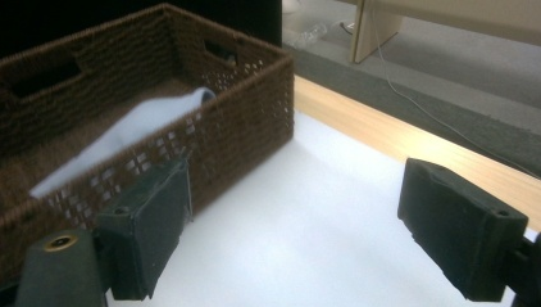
Input: I want the depth gap: how far behind pixel <42, 121> is pixel <154, 77>? Answer in a sentence.
Output: Pixel <154, 77> sits 8.3 centimeters further back.
Input: I want the depth gap: how far behind pixel <122, 145> is pixel <62, 116>? Answer in a sentence.
Output: Pixel <62, 116> sits 5.9 centimeters further back.
Input: I want the depth gap: how far behind pixel <494, 174> is pixel <178, 37>? Answer in a sentence.
Output: Pixel <178, 37> sits 8.9 centimeters further back.
Input: From this vantage point, how far off is pixel <78, 67>? Tell me briefly.
Output: 38.1 centimeters from the camera.
